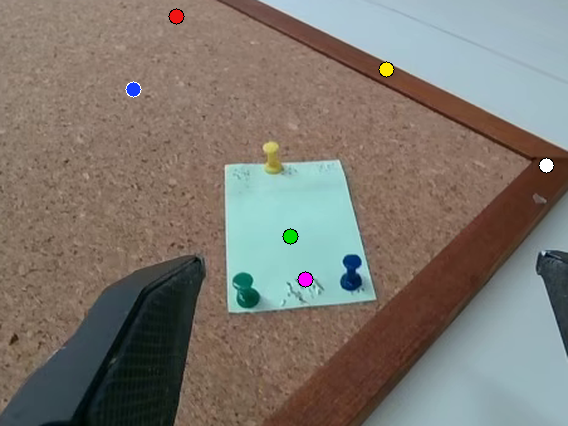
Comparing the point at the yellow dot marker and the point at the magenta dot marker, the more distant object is the point at the yellow dot marker.
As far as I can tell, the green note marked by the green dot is 18.8 cm from the camera.
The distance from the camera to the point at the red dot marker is 31.9 cm.
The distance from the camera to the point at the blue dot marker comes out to 25.9 cm.
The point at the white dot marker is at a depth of 21.7 cm.
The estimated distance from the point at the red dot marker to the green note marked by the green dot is 19.9 cm.
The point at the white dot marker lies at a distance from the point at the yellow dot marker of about 10.2 cm.
